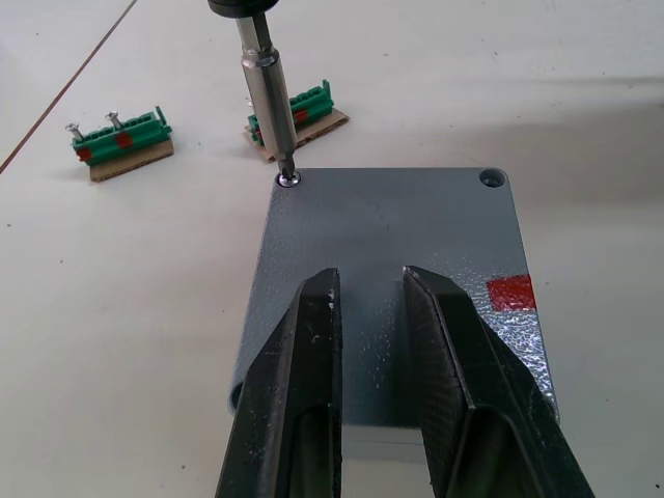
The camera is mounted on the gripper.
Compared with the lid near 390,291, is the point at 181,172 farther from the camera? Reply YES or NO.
YES.
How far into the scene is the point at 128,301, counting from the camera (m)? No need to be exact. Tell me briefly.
From the lens, the point at 128,301 is about 0.17 m away.
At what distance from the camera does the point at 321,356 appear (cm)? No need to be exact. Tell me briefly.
Relative to the camera, the point at 321,356 sits at a depth of 6 cm.
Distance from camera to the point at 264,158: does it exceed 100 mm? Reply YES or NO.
YES.
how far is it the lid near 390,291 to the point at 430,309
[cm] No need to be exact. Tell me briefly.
Going straight from the lid near 390,291 to the point at 430,309 covers 3 cm.
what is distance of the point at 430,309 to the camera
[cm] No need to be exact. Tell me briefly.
The depth of the point at 430,309 is 8 cm.
